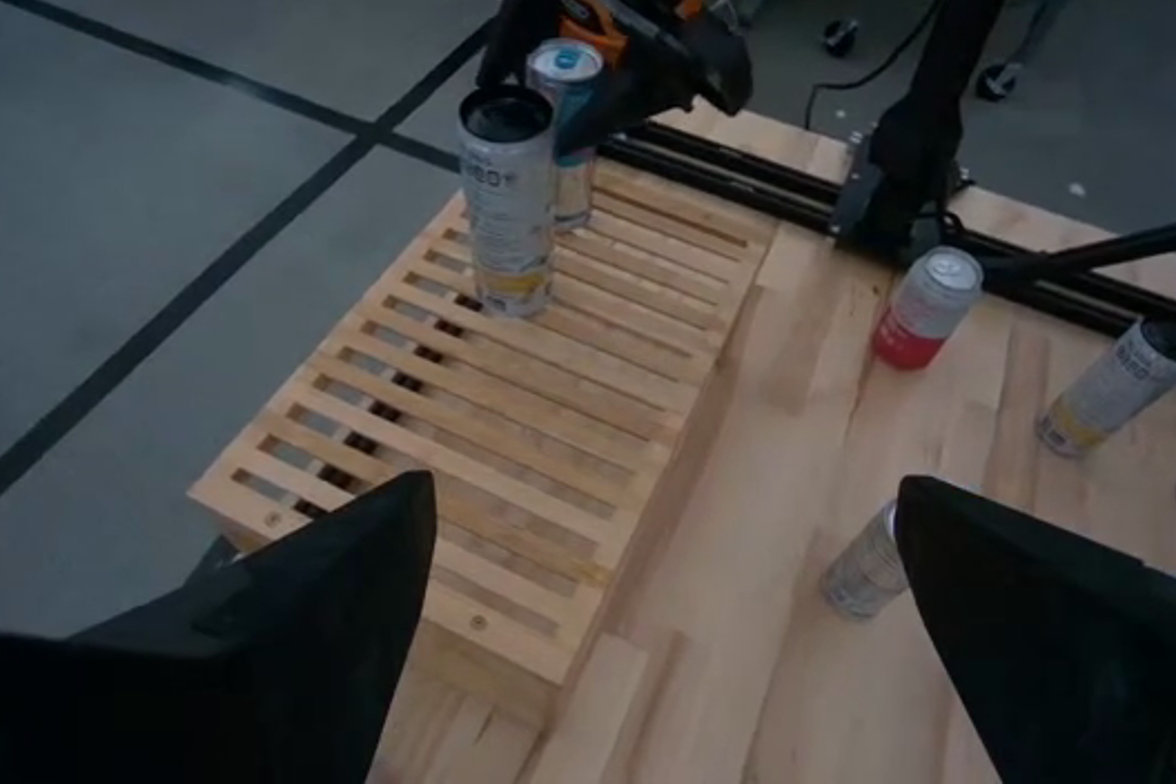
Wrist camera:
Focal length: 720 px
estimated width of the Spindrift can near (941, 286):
6.2 centimetres
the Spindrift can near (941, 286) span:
12.7 centimetres
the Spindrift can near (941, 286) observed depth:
65.8 centimetres
